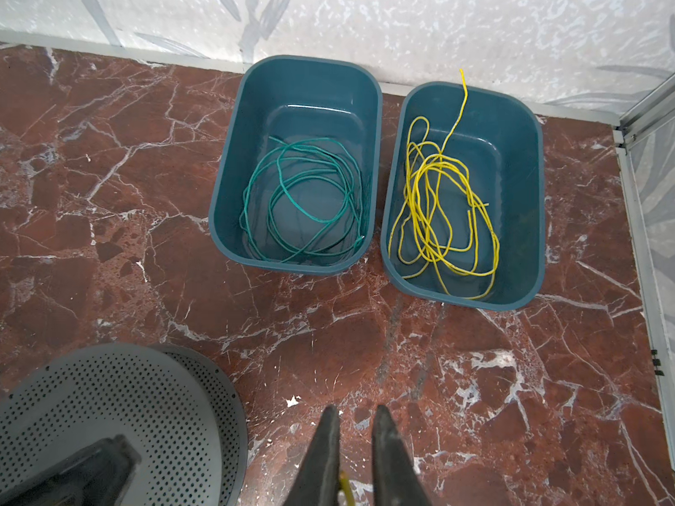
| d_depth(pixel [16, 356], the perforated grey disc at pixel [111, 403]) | 7.6 cm |
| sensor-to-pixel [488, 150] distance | 37.7 cm |
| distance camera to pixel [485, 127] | 36.3 cm |
